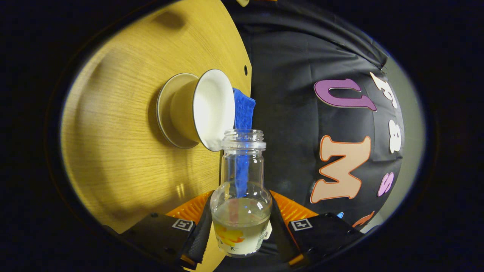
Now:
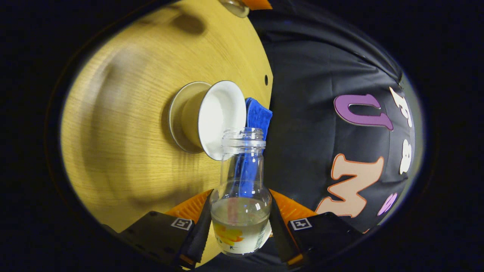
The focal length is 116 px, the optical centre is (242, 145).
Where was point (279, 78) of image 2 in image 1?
[258, 68]
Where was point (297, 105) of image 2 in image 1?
[277, 92]
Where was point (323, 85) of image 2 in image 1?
[302, 72]
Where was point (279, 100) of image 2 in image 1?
[259, 88]
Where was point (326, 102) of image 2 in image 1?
[306, 88]
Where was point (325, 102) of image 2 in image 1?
[305, 88]
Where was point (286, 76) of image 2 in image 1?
[264, 65]
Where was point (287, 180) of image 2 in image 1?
[277, 165]
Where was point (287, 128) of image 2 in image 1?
[269, 115]
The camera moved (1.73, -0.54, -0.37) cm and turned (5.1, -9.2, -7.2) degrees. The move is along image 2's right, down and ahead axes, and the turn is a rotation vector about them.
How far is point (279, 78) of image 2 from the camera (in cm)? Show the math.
Same point in image 1: (258, 68)
Lens distortion: too large to triangulate
Depth by eye ≈ 55.5 cm
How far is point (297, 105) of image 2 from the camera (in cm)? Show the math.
Same point in image 1: (277, 92)
Lens distortion: too large to triangulate
Depth by eye ≈ 53.6 cm
